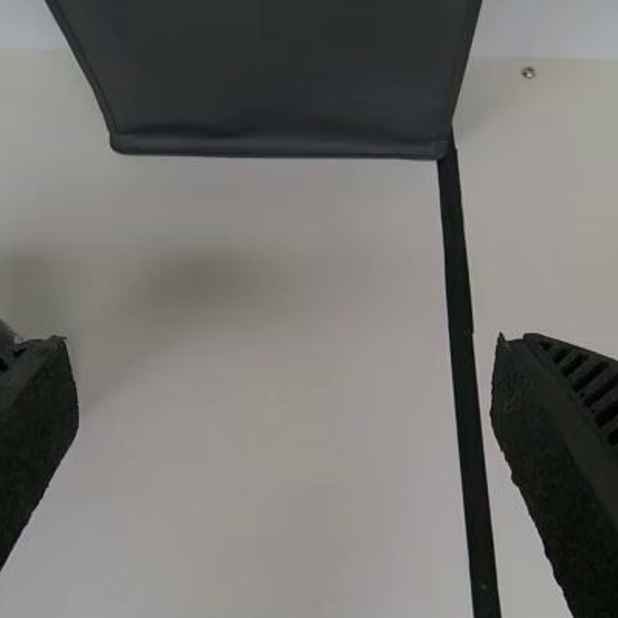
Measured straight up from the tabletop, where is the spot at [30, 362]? Its height is 336 millimeters.
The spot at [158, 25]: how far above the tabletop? It's 128 millimeters up.
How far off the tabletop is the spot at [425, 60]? Its height is 101 millimeters.
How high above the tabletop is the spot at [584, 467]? Its height is 353 millimeters.
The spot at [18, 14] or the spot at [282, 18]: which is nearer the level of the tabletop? The spot at [18, 14] is lower.
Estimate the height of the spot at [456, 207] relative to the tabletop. It's 0 millimeters up.
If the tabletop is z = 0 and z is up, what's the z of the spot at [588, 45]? Its height is 19 millimeters.
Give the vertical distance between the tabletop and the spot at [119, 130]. It's 17 millimeters up.
